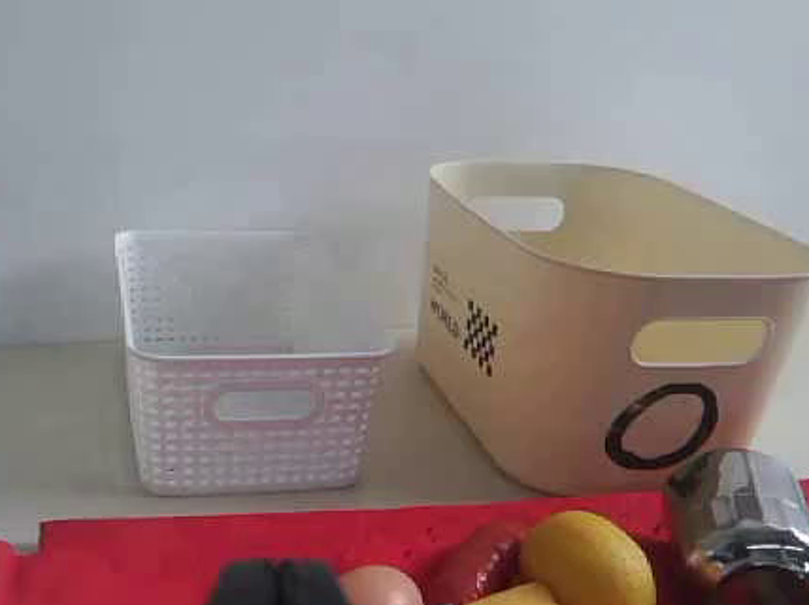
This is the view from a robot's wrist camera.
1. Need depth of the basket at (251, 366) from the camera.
47.6 cm
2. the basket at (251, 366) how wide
13.3 cm
